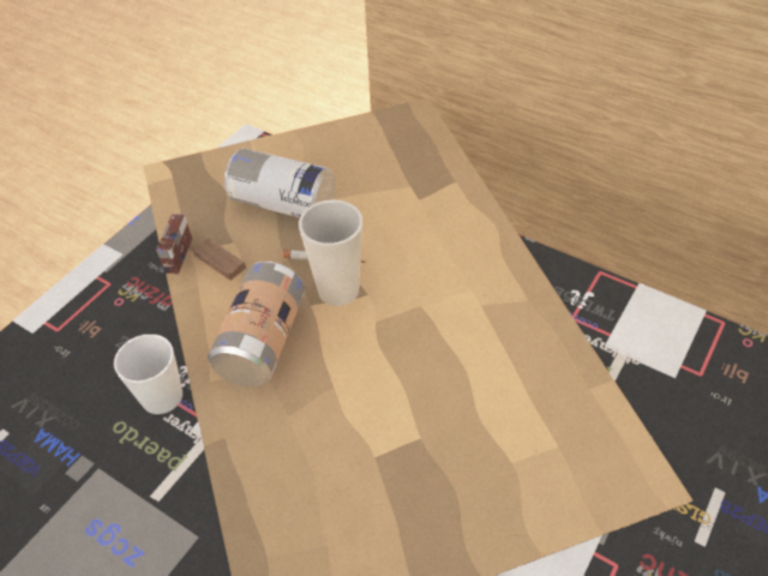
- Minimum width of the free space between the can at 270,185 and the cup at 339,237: 7 centimeters
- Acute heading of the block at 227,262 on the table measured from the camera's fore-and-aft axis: 48°
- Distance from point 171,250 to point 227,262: 6 centimeters
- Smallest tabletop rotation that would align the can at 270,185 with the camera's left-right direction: 21°
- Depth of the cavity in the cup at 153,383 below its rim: 6 centimeters
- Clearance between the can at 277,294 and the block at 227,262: 4 centimeters
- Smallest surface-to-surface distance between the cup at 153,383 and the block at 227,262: 14 centimeters
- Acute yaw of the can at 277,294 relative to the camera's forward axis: 15°
